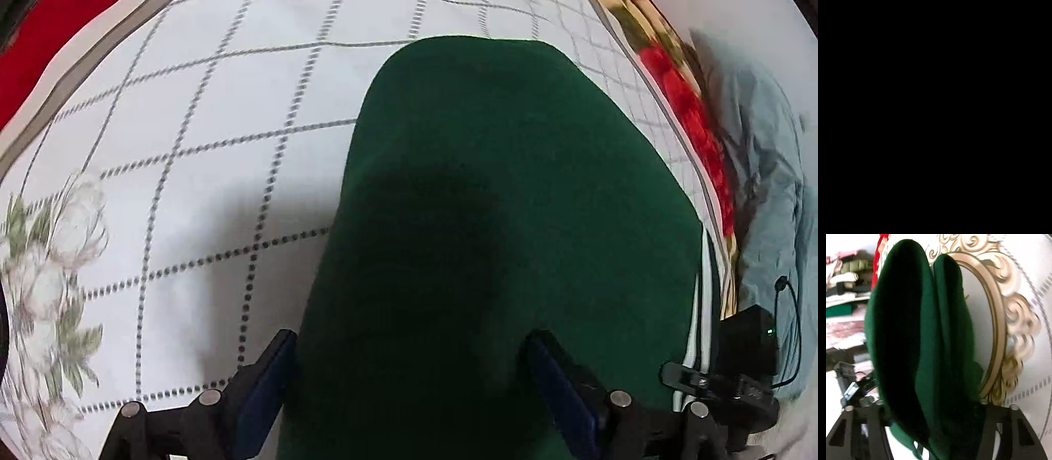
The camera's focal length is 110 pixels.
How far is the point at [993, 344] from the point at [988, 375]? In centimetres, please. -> 3.9
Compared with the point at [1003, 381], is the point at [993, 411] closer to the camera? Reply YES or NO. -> YES.
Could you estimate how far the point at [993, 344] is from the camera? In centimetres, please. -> 11.2
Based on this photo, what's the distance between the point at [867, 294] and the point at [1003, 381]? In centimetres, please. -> 164.7
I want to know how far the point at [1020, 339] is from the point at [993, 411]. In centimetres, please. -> 7.2
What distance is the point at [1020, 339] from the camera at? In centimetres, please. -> 8.7
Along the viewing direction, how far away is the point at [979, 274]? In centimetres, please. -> 10.3
